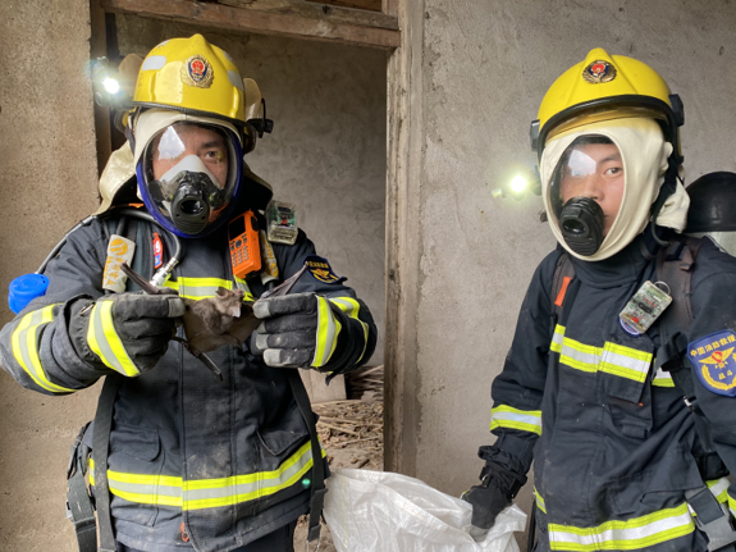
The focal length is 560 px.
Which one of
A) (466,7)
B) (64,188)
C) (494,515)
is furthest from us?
(466,7)

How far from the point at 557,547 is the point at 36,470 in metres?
2.23

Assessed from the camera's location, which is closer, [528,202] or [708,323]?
[708,323]

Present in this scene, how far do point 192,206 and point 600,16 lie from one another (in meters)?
2.63

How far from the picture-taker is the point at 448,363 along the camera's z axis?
10.3ft

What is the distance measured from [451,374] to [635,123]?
1.79 m

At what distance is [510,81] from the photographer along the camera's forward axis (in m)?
3.03

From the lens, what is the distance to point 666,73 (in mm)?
3182

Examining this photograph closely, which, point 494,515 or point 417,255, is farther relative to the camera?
point 417,255

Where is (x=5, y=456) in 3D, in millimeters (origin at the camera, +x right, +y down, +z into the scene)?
(-1569, 784, 2534)

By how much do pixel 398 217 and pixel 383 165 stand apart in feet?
14.6

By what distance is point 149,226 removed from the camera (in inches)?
70.2

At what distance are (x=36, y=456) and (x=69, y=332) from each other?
156 cm

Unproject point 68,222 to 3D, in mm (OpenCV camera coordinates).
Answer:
(-1285, -231, 2495)

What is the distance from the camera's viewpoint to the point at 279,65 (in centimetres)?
672

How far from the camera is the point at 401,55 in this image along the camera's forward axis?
2.94 m

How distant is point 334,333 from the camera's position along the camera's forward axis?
1540 mm

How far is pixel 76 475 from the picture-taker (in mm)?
1748

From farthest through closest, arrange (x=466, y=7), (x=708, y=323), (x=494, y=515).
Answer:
1. (x=466, y=7)
2. (x=494, y=515)
3. (x=708, y=323)

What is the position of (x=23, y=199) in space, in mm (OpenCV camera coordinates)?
(-1436, -321, 2435)

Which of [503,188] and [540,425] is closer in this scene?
[540,425]

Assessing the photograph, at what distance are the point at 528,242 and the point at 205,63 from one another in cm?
206

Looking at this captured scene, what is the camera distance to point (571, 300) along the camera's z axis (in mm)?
1876
